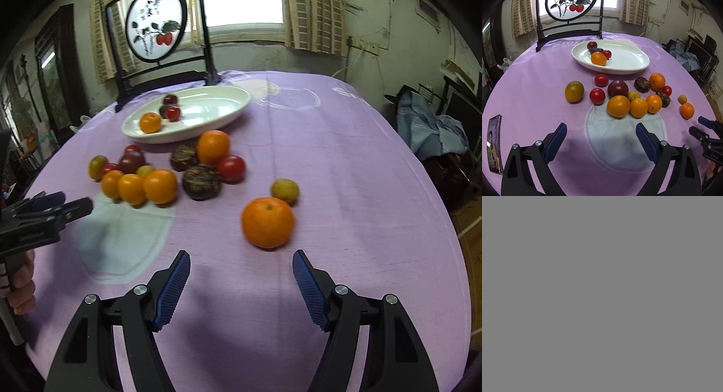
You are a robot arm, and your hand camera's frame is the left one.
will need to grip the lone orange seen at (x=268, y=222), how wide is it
1.7 inches
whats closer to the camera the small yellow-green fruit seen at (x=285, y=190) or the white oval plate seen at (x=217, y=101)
the small yellow-green fruit
